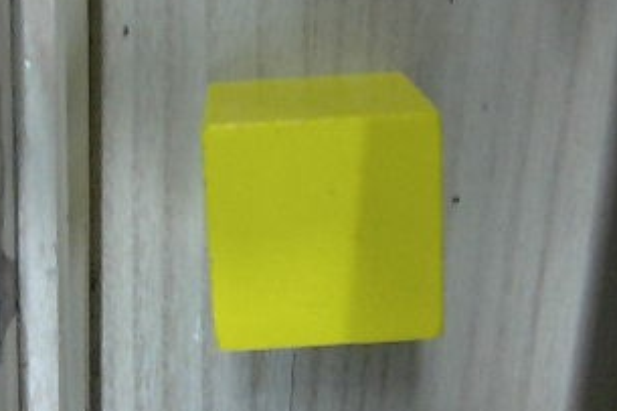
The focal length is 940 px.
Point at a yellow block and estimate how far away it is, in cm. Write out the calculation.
Pixel: (322, 167)
Edges: (207, 218), (439, 204)
Size in the image = sqrt((439 - 207)^2 + (218 - 204)^2) = 232 px
True size ≈ 4.8 cm
Distance = focal length * true size / size in the image = 940 * 4.8 / 232 = 19.4 cm
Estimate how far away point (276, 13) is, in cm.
23.4
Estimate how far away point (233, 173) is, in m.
0.191
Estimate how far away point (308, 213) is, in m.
0.193
